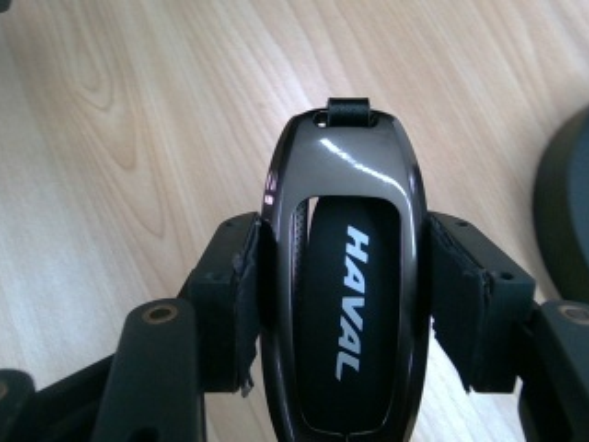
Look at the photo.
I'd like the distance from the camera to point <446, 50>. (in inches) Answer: 8.8 inches
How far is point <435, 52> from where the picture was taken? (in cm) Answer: 22.3 centimeters
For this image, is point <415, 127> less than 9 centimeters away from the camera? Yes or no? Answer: No
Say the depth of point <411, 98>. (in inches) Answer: 8.6 inches
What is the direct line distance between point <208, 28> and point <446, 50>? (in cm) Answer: 13.5 centimeters
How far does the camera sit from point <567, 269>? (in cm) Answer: 18.2 centimeters
